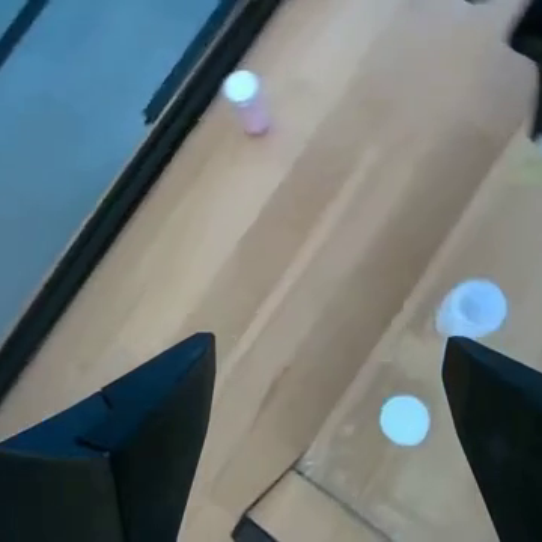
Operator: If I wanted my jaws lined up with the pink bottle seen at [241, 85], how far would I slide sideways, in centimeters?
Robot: 4.7 centimeters left
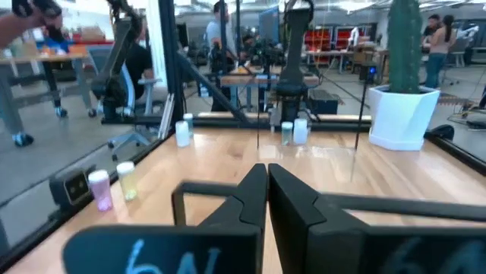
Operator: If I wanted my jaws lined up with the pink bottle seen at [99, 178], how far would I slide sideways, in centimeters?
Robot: 23.6 centimeters left
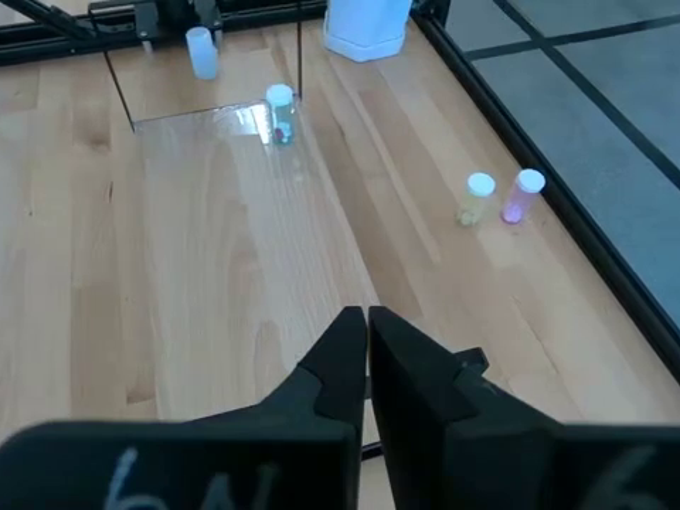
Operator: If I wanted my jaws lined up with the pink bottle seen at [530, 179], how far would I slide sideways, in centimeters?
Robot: 20.7 centimeters right
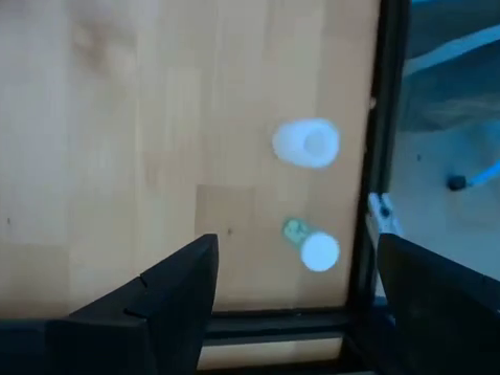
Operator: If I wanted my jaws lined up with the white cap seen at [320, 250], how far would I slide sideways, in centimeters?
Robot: 2.8 centimeters right
